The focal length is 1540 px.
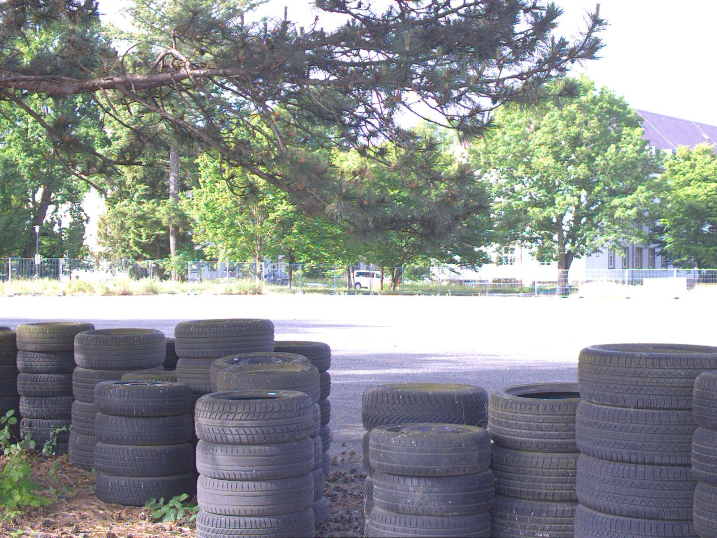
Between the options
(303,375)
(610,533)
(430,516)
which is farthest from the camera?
(303,375)

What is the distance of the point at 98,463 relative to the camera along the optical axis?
10.9 metres

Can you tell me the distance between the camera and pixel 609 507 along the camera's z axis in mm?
6508

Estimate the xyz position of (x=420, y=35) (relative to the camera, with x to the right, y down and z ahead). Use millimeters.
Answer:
(433, -1628, 10748)

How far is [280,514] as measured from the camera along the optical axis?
7.92m

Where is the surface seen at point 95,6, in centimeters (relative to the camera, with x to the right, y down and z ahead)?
(-211, -210, 1237)

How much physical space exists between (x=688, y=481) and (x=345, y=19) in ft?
18.6

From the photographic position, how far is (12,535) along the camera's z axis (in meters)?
8.39

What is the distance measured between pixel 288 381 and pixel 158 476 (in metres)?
1.31

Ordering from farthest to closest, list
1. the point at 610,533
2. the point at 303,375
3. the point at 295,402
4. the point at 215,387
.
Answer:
1. the point at 215,387
2. the point at 303,375
3. the point at 295,402
4. the point at 610,533

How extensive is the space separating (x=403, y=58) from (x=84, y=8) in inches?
140

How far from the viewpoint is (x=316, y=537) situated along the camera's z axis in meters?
8.04

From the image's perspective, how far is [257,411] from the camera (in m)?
7.94

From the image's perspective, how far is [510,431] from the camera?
23.8 ft

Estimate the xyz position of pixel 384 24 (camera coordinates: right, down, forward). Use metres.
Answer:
(0.19, -1.77, 11.20)

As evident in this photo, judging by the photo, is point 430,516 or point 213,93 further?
point 213,93

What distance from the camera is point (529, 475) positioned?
7.10 meters

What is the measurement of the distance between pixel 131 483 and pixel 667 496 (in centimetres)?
402

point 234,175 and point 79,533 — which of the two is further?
point 234,175

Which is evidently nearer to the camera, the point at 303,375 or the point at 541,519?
the point at 541,519

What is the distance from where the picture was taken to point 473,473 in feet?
22.7

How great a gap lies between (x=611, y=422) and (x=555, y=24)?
4962 mm

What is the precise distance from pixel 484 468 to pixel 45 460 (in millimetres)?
5202
